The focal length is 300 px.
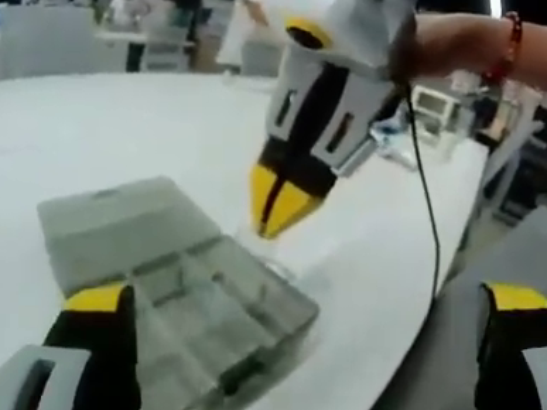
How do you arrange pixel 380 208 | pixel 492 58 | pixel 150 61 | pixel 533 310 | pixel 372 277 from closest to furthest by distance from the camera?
pixel 533 310 < pixel 492 58 < pixel 372 277 < pixel 380 208 < pixel 150 61

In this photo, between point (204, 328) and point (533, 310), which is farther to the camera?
point (204, 328)

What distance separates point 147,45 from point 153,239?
2964mm

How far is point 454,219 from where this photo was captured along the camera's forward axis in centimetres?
50.2

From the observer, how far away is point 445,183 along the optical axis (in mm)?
679

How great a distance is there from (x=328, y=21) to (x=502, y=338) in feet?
0.460

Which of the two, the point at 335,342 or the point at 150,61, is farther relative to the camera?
the point at 150,61

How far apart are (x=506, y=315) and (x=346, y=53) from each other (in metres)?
0.136

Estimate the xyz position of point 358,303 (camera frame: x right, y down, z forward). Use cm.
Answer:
(8.6, 10.6, 29.7)

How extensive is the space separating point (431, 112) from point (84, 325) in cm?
132.7

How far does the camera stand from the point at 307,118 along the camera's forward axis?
191 mm

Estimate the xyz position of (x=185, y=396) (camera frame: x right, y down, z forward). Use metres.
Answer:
(-0.053, 0.113, 0.144)

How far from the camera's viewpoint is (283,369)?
0.219 m

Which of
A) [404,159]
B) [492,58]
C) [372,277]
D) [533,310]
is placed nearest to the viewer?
[533,310]

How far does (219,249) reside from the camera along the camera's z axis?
0.264m

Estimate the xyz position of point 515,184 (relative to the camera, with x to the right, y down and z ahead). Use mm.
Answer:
(2351, -107, 2246)

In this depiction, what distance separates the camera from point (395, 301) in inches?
12.03

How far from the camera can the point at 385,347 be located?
9.85 inches

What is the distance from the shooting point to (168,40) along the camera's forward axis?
2607mm

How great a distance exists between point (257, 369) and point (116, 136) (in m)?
0.491

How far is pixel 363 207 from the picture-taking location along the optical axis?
1.584 feet

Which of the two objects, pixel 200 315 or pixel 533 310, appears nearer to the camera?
pixel 533 310

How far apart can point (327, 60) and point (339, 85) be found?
1.8 cm
